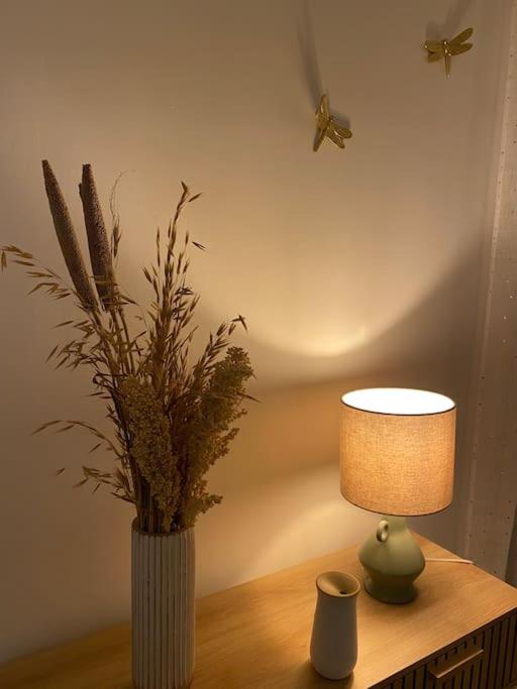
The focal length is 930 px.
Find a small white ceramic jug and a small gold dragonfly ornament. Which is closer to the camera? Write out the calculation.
Small white ceramic jug: pixel (335, 625), depth ≈ 143.2 cm
Small gold dragonfly ornament: pixel (328, 126), depth ≈ 165.9 cm
Comparison: 143.2 < 165.9
Closer: small white ceramic jug
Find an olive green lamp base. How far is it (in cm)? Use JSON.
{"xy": [392, 562], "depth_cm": 162.4}
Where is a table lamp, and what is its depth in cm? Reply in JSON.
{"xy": [396, 476], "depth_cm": 159.1}
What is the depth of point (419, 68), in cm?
177.9
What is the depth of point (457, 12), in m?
1.805
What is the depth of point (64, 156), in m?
1.421
